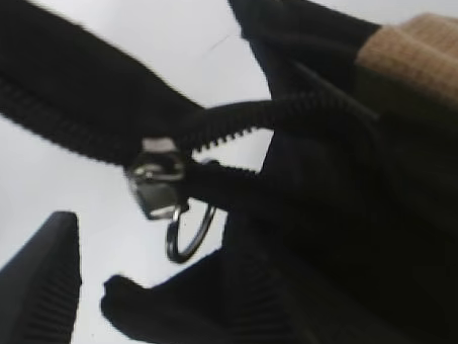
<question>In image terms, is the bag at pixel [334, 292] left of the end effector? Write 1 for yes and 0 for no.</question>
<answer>0</answer>
